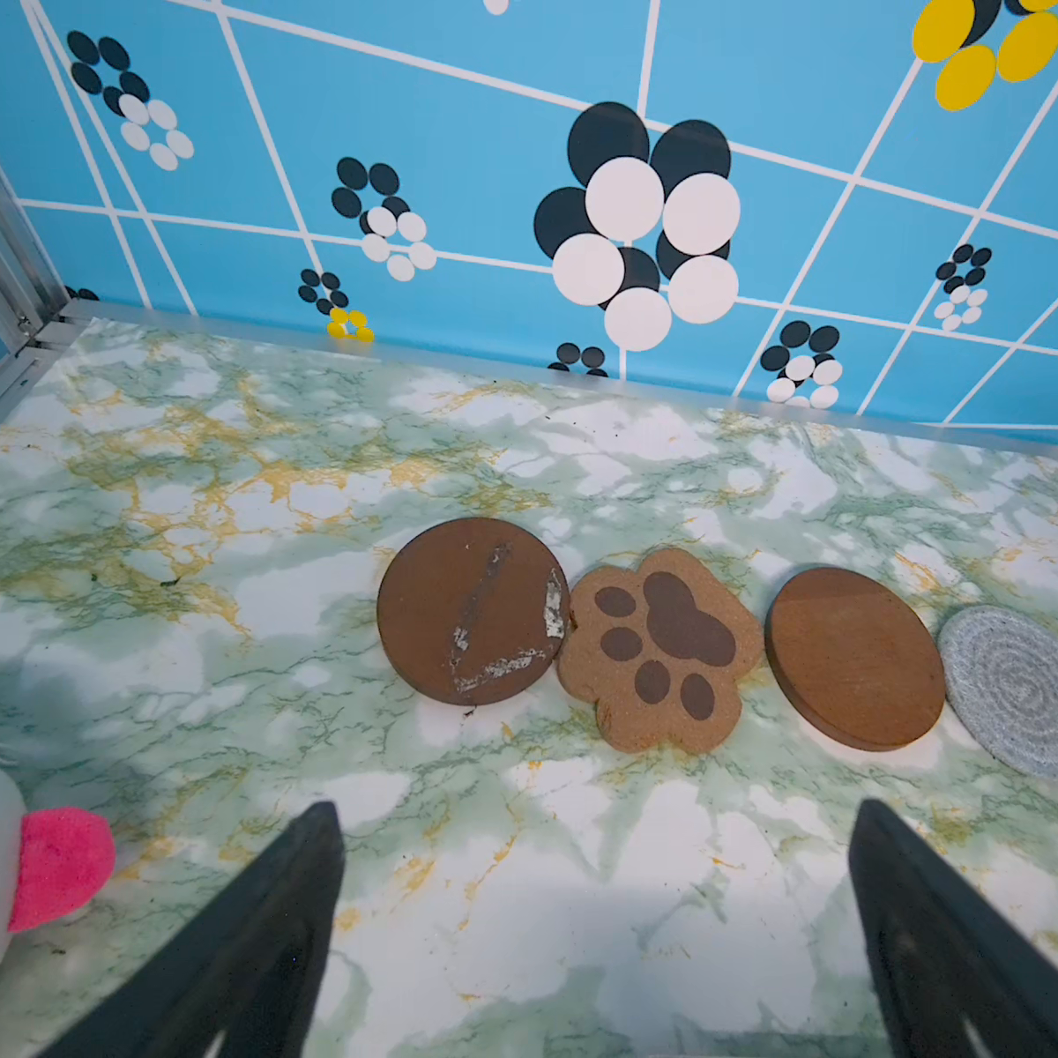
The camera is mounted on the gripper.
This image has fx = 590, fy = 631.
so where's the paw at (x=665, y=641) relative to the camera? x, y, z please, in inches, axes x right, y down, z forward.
(1.9, 3.2, 14.1)
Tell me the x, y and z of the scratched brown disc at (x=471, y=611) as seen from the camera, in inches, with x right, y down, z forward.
(-2.6, 2.5, 13.7)
